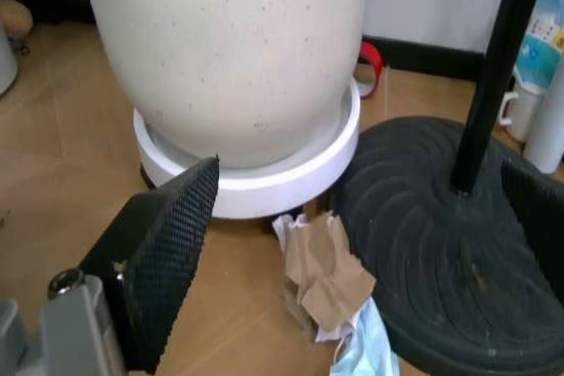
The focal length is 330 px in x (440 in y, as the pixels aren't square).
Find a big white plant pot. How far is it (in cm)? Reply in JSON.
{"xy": [235, 37], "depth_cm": 35.8}
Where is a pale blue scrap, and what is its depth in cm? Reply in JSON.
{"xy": [363, 357], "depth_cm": 39.4}
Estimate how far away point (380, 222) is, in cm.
50.0
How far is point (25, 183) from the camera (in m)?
0.59
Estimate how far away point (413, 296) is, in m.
0.43
